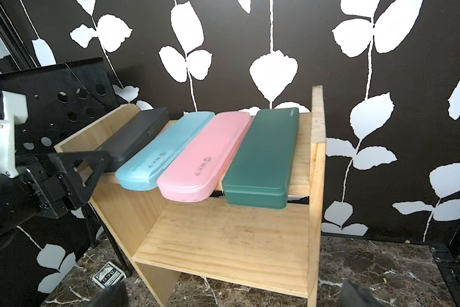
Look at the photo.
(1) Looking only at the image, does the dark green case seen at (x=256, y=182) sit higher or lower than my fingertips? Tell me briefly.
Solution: The dark green case seen at (x=256, y=182) is higher in the image.
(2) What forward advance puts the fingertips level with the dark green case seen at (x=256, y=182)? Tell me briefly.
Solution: Looks like 5.4 inches.
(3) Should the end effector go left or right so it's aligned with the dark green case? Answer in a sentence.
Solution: The answer is right.
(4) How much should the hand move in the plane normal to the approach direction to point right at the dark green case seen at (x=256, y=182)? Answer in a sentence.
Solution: Move the gripper 1.0 inches to the right and 1.1 inches down.
